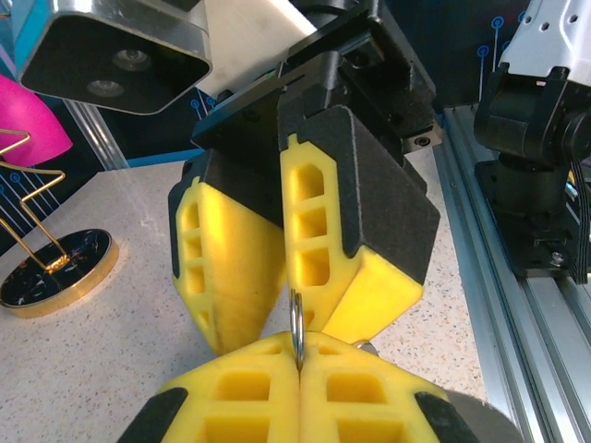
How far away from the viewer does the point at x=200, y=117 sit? 75.4 centimetres.
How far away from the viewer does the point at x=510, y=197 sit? 36.6 centimetres.
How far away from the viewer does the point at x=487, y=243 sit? 37.4 centimetres.
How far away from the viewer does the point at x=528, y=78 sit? 30.0 centimetres.
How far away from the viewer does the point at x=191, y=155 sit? 78.0 centimetres.
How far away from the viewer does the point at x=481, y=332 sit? 29.8 centimetres.
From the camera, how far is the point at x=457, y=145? 53.4 centimetres.
